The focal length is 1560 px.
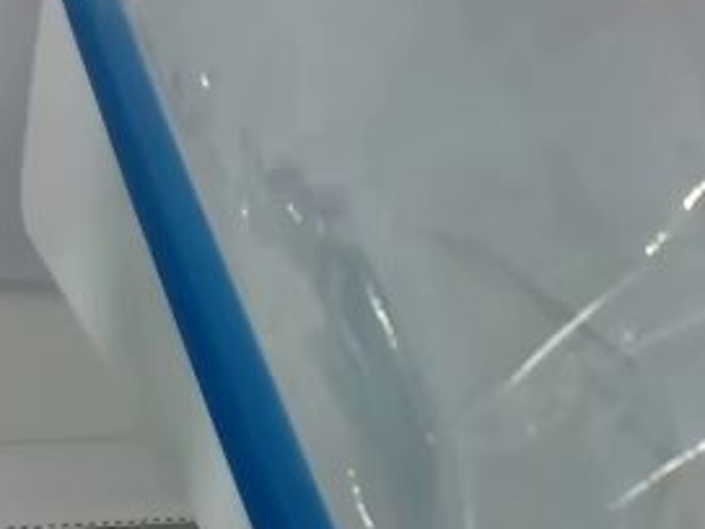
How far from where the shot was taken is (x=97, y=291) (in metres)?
0.744

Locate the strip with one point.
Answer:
(219, 387)

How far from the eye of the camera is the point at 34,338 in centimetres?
143.3

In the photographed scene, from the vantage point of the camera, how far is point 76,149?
2.580ft

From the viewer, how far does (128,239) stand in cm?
70.5

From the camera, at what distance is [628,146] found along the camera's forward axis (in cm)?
35.6

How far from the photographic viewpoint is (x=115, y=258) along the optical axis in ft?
2.363

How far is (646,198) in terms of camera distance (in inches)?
13.79
